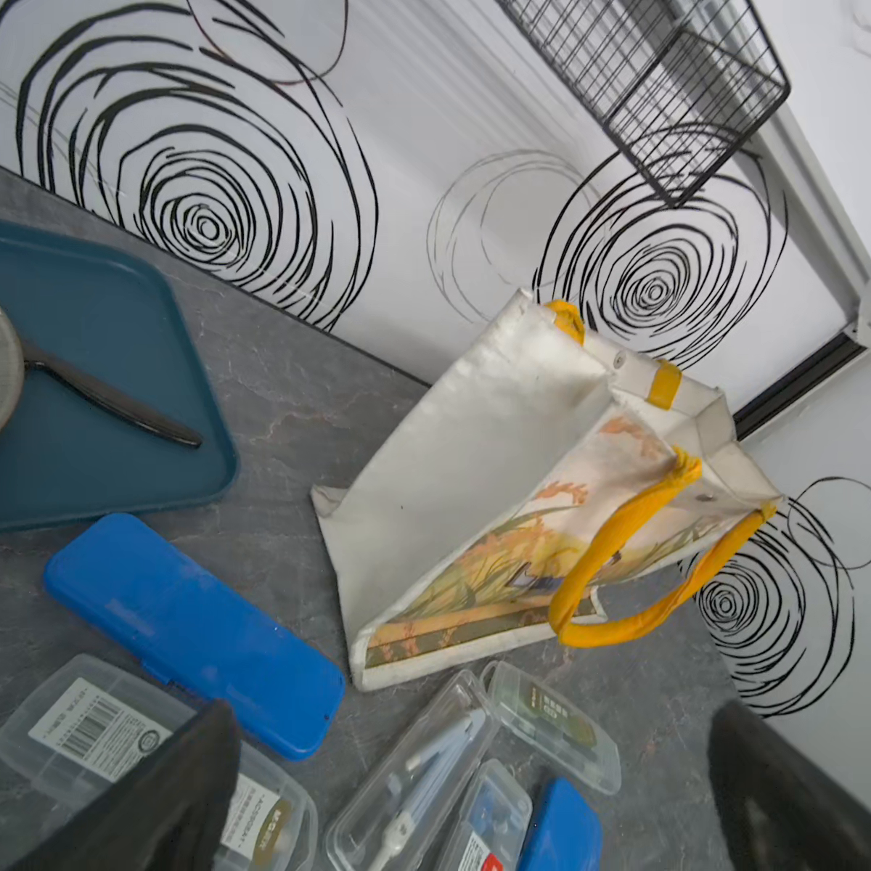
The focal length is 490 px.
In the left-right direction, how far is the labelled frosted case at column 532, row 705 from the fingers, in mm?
About 42 mm to the right, I think.
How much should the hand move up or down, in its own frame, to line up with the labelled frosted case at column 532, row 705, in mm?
Go 249 mm down.
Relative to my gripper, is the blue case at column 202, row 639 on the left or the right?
That's left.
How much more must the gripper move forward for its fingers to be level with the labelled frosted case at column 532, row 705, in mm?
Around 184 mm forward.
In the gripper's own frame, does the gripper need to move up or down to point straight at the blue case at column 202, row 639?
Move the gripper down.
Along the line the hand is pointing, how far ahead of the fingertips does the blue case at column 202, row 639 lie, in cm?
About 12 cm along the axis.
